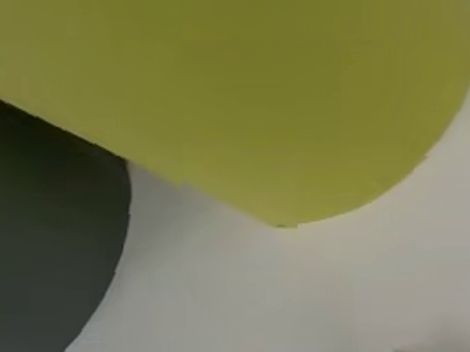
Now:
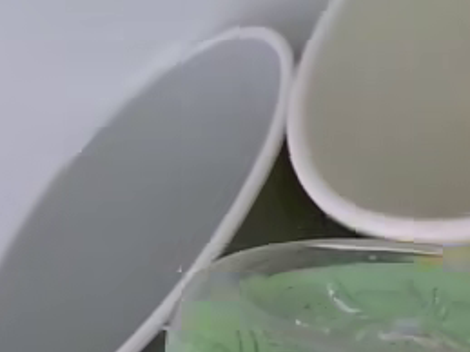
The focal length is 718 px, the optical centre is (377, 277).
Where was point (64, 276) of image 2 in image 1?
out of view
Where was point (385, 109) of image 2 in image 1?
out of view
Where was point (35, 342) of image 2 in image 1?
out of view
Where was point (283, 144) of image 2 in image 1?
out of view
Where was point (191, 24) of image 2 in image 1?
out of view
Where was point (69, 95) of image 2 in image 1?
out of view
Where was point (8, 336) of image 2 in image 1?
out of view
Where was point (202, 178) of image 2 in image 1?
out of view
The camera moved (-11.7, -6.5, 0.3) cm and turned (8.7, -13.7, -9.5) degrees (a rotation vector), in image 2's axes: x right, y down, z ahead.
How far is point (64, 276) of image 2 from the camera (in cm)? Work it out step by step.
In image 1: out of view, so can't triangulate
Depth ~ 37.0 cm
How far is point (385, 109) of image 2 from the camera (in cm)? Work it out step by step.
In image 1: out of view, so can't triangulate
Depth ~ 27.3 cm
